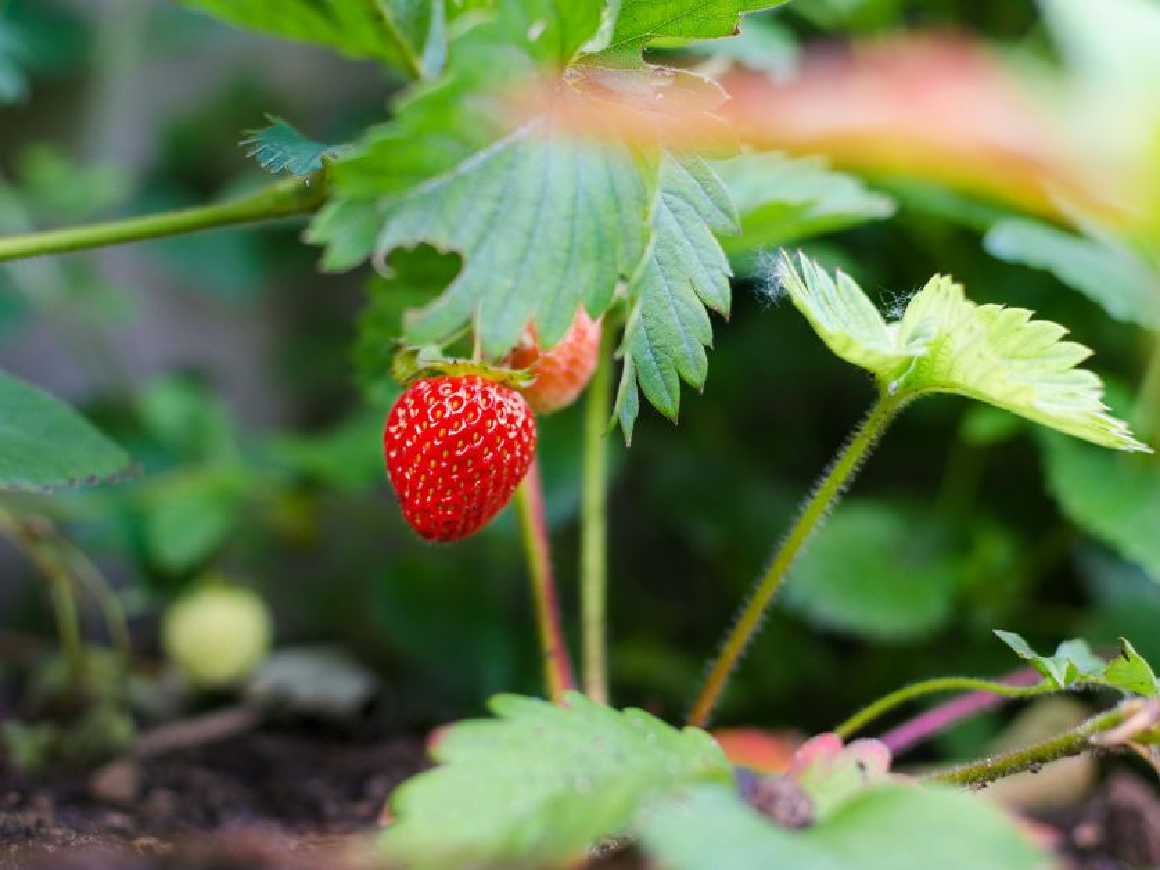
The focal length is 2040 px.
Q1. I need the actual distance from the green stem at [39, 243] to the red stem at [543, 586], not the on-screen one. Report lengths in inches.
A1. Straight line: 4.4 inches.

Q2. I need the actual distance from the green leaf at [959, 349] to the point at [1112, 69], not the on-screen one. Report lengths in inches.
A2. Straight line: 5.2 inches.

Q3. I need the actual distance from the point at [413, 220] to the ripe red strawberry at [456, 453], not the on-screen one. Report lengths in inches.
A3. Straight line: 1.7 inches.

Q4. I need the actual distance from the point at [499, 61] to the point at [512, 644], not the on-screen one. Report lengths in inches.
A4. Straight line: 9.4 inches.

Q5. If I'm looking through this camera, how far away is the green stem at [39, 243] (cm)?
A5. Maybe 31.0 centimetres.

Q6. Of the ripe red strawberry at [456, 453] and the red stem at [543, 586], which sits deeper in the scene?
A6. That's the red stem.

